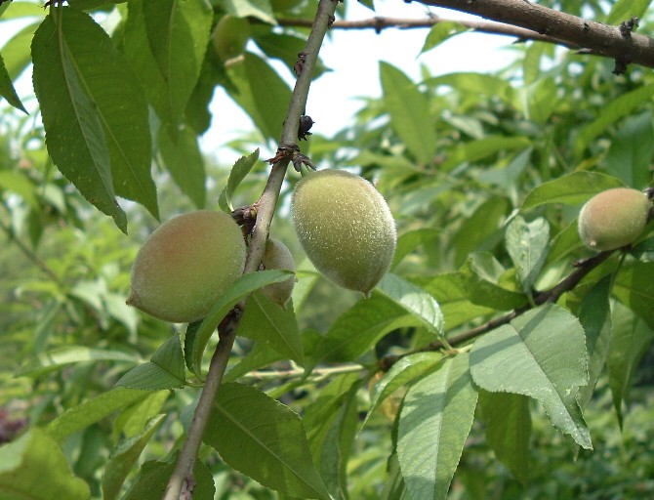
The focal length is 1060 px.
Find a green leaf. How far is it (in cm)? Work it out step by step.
Position in the image: (75, 104)
Edges: (58, 10), (122, 230)
Size in the image = √((122 − 58)² + (230 − 10)²) = 229 px
True size ≈ 7.6 cm
Distance = focal length × true size ÷ size in the image = 1060 × 7.6 ÷ 229 = 35.2 cm
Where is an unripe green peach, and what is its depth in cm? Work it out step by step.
Position in the image: (345, 228)
Edges: (313, 173), (375, 284)
Size in the image = √((375 − 313)² + (284 − 173)²) = 127 px
True size ≈ 4.1 cm
Distance = focal length × true size ÷ size in the image = 1060 × 4.1 ÷ 127 = 34.2 cm
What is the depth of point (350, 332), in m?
0.422
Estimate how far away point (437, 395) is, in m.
0.362
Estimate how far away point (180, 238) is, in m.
0.322
